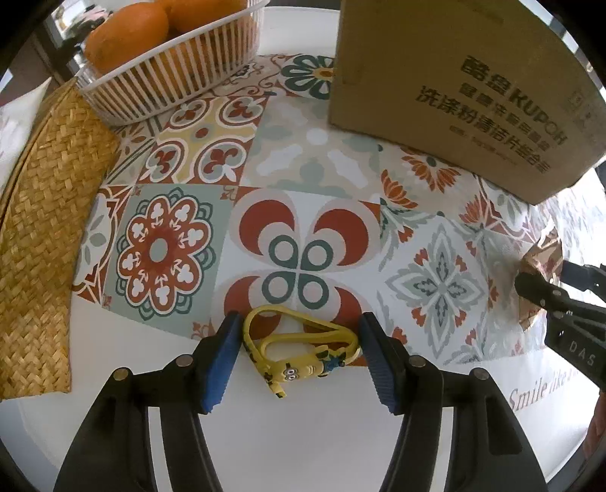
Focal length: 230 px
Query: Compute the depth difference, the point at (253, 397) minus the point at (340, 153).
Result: -39 mm
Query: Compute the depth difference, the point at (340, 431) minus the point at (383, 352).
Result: 26 mm
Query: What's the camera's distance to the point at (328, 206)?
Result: 141 mm
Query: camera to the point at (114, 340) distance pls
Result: 117 mm
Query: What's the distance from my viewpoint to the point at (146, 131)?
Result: 161 mm
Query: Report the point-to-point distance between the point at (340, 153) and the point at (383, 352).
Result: 131 mm
